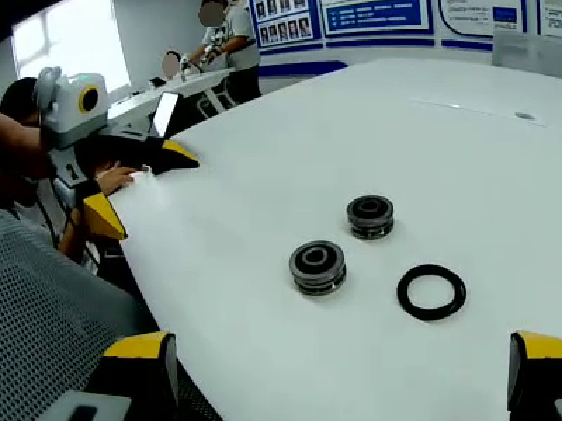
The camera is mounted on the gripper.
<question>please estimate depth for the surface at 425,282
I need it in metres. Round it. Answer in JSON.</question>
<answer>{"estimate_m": 0.19}</answer>
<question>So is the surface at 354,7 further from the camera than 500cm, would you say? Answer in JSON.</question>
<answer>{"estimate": false}</answer>
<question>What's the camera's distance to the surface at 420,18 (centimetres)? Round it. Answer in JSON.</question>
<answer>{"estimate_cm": 179}</answer>
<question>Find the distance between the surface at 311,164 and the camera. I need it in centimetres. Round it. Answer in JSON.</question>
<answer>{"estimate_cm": 39}</answer>
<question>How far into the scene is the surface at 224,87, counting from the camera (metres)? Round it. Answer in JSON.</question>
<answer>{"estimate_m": 2.22}</answer>
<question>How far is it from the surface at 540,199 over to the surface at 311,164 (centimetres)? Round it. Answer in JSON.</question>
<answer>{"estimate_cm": 28}</answer>
